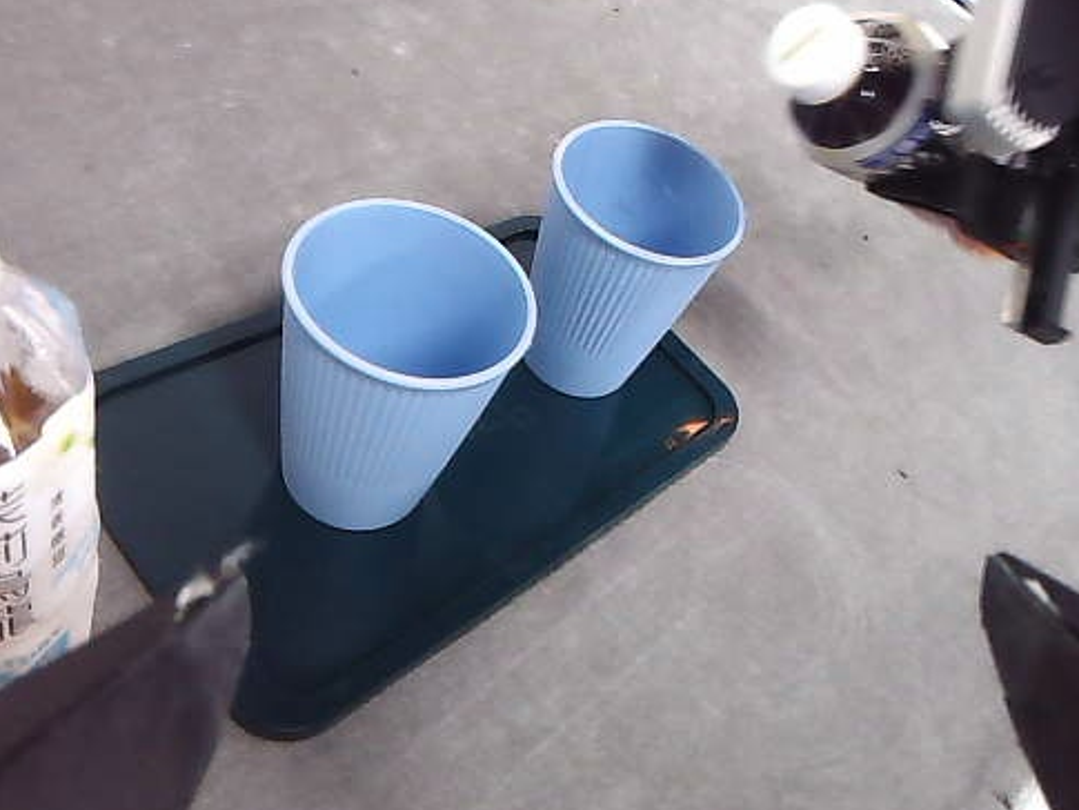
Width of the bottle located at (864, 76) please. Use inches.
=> 2.2 inches
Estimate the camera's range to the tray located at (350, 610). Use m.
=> 0.367 meters
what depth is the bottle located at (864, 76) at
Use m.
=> 0.351 meters
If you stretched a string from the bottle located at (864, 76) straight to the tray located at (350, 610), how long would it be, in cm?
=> 26.4 centimeters
